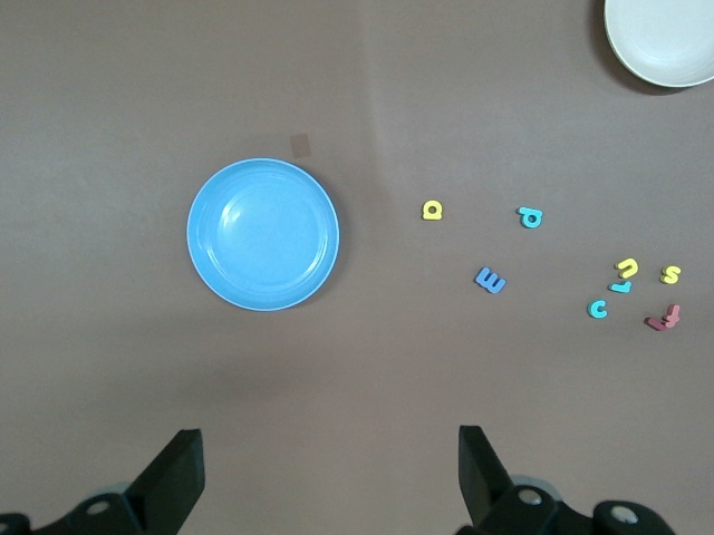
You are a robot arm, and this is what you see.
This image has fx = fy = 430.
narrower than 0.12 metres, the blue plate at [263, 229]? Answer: no
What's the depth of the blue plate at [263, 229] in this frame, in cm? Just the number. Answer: 58.0
